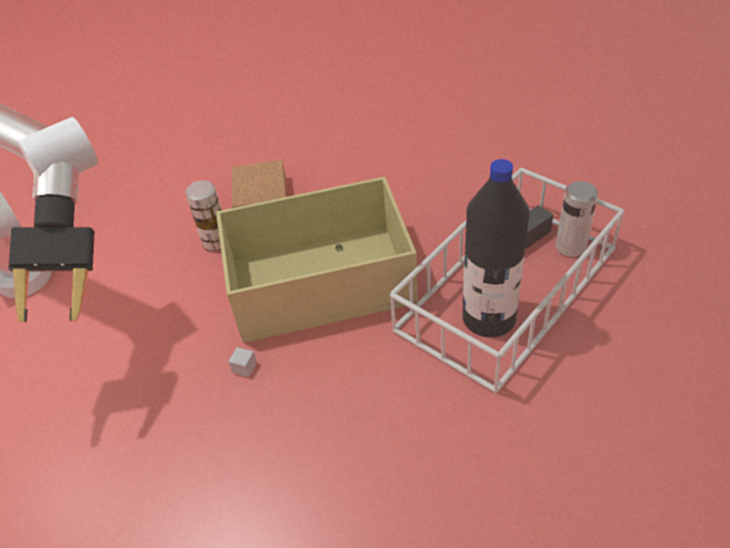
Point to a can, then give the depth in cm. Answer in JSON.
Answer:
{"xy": [576, 218], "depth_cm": 115.8}

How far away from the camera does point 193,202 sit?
3.983 ft

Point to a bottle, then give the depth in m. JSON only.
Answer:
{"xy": [495, 253], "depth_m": 0.981}

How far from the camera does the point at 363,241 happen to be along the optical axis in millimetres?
1289

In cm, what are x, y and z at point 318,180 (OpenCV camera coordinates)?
(-9.6, -19.2, 142.9)

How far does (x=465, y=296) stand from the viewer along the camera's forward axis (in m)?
1.091

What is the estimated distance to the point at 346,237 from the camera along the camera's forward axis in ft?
4.264

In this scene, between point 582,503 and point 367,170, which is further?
point 367,170

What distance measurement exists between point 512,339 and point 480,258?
12.3 cm

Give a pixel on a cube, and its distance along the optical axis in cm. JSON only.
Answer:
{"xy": [243, 362], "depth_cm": 108.4}

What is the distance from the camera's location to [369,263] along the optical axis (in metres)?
1.086

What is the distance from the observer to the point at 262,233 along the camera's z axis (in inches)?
49.18

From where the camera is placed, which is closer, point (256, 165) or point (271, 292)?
point (271, 292)

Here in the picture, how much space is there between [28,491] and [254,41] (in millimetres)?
1282

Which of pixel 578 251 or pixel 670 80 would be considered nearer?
pixel 578 251

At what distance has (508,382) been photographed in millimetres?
1057

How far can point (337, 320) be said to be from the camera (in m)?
1.163

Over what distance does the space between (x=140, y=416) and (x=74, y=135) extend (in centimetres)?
42.6

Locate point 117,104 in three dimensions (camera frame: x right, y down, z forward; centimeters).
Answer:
(-60.1, -41.1, 168.9)

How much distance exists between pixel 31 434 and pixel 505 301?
74.9cm
